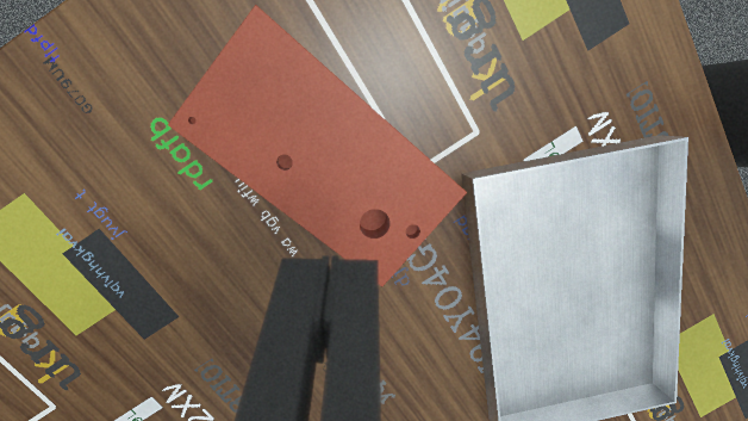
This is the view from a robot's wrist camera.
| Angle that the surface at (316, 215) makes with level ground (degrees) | 0 |
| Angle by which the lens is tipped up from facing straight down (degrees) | 15 |
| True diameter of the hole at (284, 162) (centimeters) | 1 |
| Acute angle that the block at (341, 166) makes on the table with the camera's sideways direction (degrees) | 41 |
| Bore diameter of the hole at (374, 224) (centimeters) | 2 |
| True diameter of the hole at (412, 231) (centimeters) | 1 |
